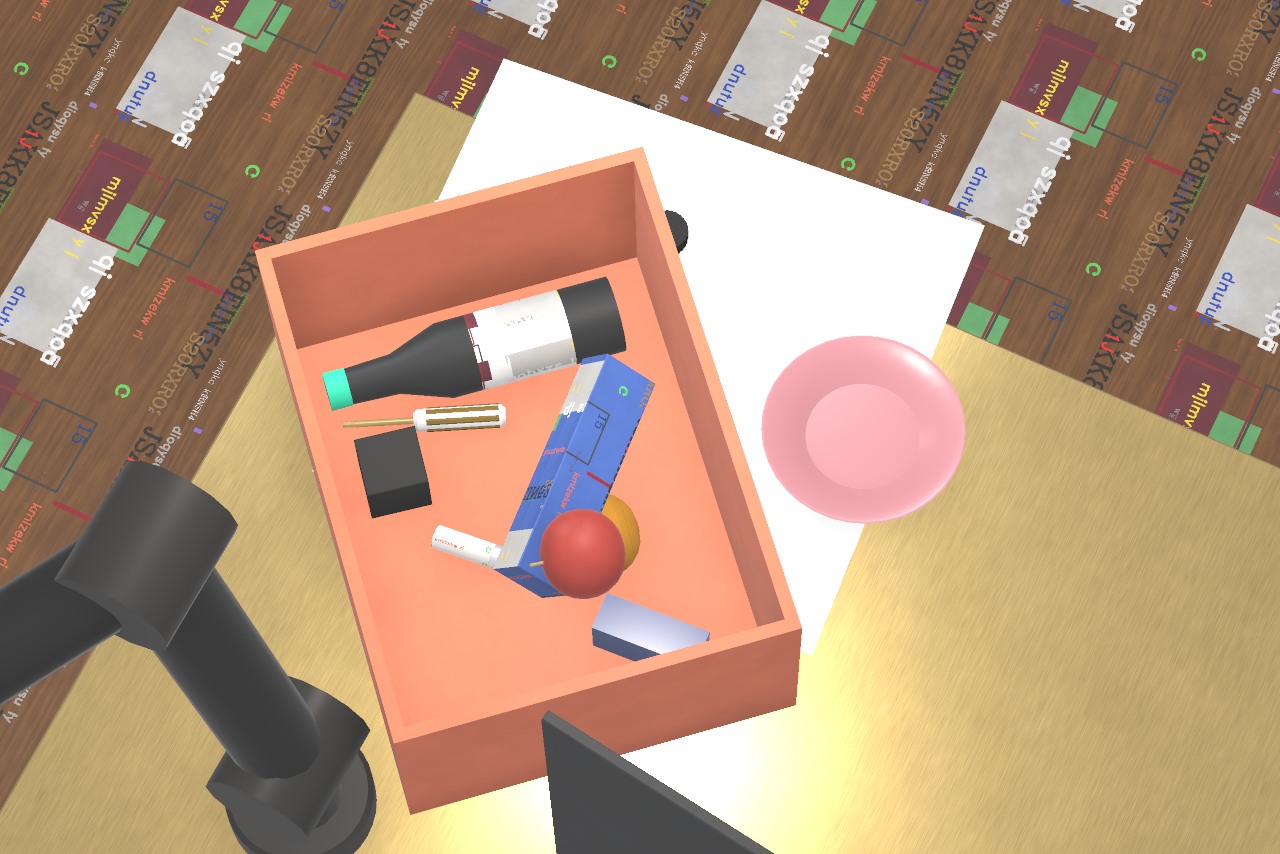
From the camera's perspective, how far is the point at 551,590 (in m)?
2.795

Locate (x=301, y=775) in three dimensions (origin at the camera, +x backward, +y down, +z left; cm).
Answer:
(-267.8, 24.6, 23.9)

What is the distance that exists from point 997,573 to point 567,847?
45.1 centimetres

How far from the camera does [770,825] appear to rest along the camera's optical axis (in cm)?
281.2

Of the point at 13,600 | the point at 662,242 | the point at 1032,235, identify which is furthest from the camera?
the point at 1032,235

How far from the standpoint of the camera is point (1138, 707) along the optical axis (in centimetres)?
284.5

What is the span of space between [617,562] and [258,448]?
348 mm

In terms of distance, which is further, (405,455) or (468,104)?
(468,104)

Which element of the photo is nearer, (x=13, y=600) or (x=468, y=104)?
(x=13, y=600)

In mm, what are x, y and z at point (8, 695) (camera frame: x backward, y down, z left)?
(-2436, 172, 406)

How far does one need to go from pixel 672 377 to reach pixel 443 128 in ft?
0.940

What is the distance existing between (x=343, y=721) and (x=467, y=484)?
286mm

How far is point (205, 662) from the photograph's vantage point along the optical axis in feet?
8.213

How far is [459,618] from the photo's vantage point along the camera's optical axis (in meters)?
2.875

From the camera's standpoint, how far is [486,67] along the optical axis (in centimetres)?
410.3

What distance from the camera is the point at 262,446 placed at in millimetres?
2936

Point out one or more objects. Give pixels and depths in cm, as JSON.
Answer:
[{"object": "plate", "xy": [863, 429], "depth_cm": 293.0}, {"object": "block", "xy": [393, 472], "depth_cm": 287.1}]

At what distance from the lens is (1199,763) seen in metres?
2.827
